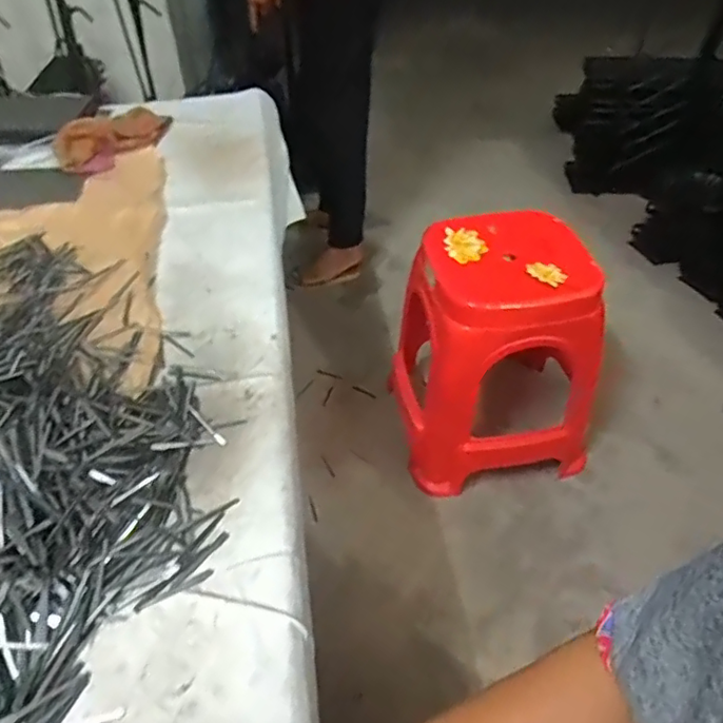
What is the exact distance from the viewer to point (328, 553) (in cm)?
119.2

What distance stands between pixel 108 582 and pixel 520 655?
84.0 cm

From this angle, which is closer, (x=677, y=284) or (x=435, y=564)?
(x=435, y=564)

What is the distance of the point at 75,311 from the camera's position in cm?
82.6

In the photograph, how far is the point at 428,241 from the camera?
3.931 feet

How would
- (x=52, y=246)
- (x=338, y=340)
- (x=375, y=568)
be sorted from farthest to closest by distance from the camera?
(x=338, y=340)
(x=375, y=568)
(x=52, y=246)

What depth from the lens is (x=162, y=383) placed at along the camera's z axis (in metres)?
0.717

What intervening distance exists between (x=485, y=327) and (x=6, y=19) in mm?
1425

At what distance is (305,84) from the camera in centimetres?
208.3

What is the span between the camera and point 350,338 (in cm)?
167.3

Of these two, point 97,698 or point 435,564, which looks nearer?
point 97,698

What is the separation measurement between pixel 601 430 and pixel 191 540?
112.5 centimetres

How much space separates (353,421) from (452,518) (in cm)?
36.2

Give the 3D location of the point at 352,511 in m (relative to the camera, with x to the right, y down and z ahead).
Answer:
(-0.018, 0.305, 1.231)

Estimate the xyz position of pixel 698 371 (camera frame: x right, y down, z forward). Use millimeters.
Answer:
(880, 26, 1583)

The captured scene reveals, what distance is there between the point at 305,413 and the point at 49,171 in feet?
2.439

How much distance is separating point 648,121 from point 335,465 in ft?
5.277

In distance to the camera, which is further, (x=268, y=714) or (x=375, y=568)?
(x=375, y=568)

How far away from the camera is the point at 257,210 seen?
103.3 centimetres

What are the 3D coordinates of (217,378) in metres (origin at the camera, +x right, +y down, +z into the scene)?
(-0.173, 0.021, 0.727)

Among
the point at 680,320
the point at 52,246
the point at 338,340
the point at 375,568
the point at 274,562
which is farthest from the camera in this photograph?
the point at 680,320

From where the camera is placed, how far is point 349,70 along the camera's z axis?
6.293 ft

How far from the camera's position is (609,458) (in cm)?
139.6
